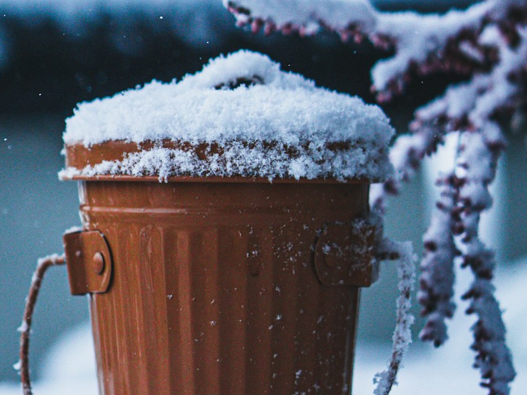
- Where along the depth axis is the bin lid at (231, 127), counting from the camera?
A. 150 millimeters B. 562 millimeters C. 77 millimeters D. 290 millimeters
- D
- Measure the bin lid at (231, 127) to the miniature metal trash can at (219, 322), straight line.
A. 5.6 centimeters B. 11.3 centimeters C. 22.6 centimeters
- A
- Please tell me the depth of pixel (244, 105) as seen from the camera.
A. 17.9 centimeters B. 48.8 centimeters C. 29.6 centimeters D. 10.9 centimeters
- C
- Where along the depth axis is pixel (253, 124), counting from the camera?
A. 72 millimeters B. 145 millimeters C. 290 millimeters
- C
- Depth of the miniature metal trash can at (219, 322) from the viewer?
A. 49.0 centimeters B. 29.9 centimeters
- B
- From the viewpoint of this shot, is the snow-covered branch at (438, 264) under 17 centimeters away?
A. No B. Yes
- A
